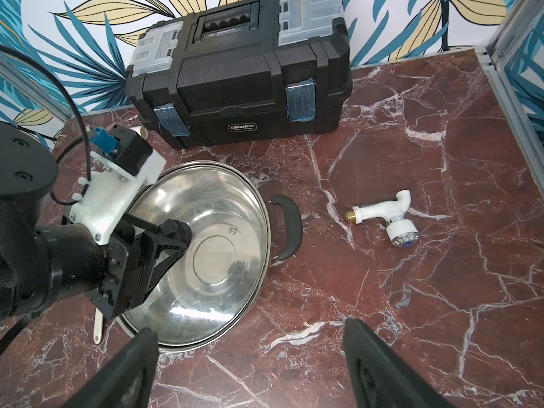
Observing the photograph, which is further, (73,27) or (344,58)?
(73,27)

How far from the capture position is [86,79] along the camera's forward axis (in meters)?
0.60

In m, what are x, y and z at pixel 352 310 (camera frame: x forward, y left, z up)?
(0.366, -0.120, -0.151)

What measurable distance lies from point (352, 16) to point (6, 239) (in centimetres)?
61.5

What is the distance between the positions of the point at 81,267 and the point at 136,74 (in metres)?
0.37

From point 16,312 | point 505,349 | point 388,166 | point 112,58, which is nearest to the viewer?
point 16,312

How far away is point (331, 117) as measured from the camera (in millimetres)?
444

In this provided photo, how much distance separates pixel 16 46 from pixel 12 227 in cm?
78.9

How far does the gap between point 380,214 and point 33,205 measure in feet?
1.37

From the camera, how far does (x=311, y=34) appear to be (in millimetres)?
347

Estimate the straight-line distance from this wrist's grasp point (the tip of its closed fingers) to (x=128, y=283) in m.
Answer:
0.15

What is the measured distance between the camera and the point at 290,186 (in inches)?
18.22

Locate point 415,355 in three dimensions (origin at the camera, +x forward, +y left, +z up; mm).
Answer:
(336, -193, -192)

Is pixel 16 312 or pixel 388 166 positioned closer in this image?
pixel 16 312

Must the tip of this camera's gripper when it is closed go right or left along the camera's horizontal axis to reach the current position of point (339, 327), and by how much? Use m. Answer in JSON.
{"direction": "right", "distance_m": 0.109}

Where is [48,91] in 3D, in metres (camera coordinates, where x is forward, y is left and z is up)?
(0.644, 0.701, 0.327)

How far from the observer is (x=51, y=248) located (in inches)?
6.04

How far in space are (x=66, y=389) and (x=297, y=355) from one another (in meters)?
0.42

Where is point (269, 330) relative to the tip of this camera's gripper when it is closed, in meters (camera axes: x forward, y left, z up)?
(0.276, -0.002, -0.139)

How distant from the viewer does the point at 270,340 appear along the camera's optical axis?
0.37m

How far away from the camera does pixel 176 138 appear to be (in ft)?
1.64

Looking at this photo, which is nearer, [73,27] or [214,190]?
[214,190]

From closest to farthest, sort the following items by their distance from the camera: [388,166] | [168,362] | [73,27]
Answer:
[168,362], [388,166], [73,27]

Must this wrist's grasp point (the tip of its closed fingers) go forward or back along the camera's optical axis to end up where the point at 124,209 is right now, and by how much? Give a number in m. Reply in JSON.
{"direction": "forward", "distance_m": 0.098}

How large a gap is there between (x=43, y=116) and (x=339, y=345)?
100.2 centimetres

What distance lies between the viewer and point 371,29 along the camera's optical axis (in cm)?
50.9

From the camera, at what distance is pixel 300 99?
0.39m
